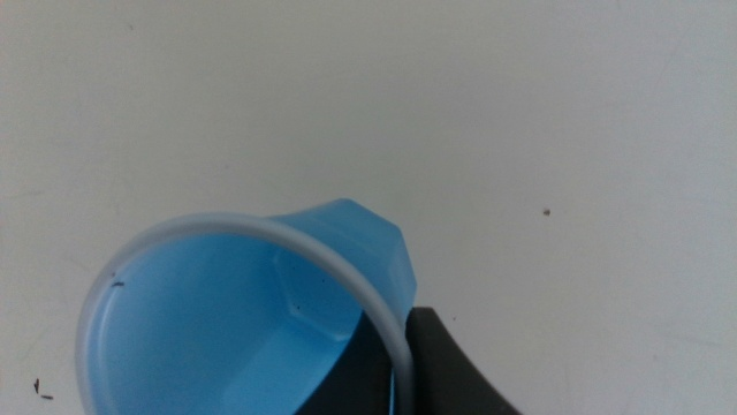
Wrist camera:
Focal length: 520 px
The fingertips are 13.2 cm off the table.
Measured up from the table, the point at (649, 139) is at 0.0 cm.
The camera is 25.0 cm above the table.
